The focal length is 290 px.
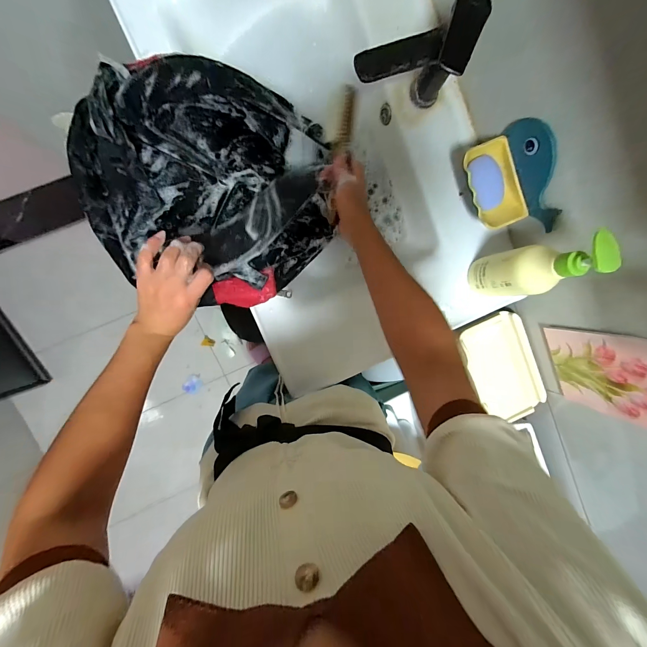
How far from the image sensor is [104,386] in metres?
0.322

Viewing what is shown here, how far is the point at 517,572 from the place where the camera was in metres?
0.158

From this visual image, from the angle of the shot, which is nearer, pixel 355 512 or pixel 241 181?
pixel 355 512

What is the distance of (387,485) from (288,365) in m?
0.295

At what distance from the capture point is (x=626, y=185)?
0.330 m

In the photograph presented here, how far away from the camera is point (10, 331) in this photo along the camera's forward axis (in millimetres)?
1180

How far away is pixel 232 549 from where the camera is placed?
19.6 centimetres

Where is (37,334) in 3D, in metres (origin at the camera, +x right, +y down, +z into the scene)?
(-1.158, 0.044, 1.166)

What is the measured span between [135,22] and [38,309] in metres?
1.190

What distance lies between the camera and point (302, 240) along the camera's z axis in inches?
19.97

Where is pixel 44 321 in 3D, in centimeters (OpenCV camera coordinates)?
(-112.7, -0.7, 116.3)

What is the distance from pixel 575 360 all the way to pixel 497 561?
0.466 m

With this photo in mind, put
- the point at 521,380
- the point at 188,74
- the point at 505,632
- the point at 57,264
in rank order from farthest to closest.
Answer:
1. the point at 57,264
2. the point at 521,380
3. the point at 188,74
4. the point at 505,632

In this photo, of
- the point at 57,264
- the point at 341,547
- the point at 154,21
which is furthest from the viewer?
the point at 57,264

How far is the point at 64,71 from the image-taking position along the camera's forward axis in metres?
0.574

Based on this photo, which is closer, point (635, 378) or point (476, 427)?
point (476, 427)

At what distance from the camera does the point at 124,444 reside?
1.048 feet

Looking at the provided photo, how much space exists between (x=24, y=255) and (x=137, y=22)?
1144 mm

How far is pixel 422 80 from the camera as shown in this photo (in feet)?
1.467

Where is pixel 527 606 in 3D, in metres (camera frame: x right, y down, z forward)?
(0.105, 0.145, 0.148)

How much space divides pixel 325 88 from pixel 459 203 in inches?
12.39

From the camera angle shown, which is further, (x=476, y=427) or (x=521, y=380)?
(x=521, y=380)

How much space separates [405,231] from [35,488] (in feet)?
2.049
